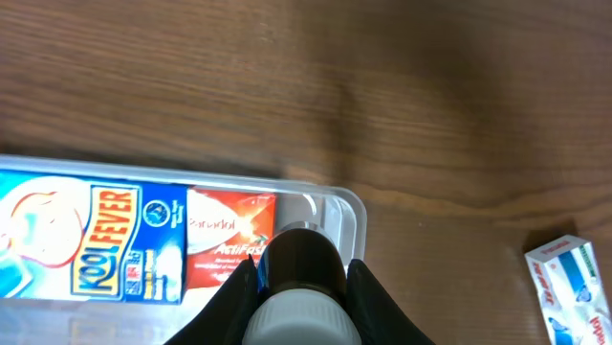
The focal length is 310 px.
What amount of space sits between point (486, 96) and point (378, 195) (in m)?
0.141

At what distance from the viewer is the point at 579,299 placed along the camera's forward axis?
0.932ft

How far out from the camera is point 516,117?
29.9 cm

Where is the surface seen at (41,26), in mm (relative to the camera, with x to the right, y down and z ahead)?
(-222, -122, 260)

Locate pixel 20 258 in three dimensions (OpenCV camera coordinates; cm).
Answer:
(-22.6, 6.9, 24.6)

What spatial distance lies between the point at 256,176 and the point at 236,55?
4.31 inches

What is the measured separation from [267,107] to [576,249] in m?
0.314

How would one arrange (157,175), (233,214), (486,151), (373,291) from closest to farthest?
1. (373,291)
2. (233,214)
3. (157,175)
4. (486,151)

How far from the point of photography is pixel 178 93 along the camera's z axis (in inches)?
10.74

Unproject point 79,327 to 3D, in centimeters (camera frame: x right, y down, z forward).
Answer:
(-20.4, 14.3, 28.1)

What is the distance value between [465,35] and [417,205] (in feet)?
0.543

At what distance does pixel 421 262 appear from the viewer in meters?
0.303

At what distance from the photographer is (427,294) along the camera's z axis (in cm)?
30.6

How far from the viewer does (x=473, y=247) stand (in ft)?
1.003

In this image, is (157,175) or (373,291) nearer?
(373,291)

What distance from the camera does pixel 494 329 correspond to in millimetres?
314

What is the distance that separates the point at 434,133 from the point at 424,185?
5.0 cm

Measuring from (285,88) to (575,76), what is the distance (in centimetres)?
28.3

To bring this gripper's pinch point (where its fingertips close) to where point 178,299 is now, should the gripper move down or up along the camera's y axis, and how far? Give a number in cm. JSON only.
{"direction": "down", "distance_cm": 7.1}

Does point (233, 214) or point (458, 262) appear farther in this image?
point (458, 262)

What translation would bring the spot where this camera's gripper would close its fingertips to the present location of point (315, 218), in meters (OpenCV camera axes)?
(0.011, 0.008, 0.194)

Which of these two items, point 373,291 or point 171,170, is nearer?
point 373,291

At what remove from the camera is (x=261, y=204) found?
0.822 ft

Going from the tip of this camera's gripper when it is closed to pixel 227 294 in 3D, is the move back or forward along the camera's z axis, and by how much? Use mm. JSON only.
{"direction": "back", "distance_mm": 25}

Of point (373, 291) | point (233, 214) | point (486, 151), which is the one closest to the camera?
point (373, 291)

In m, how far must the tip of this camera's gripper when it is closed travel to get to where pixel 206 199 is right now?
0.170

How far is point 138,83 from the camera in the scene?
0.270 meters
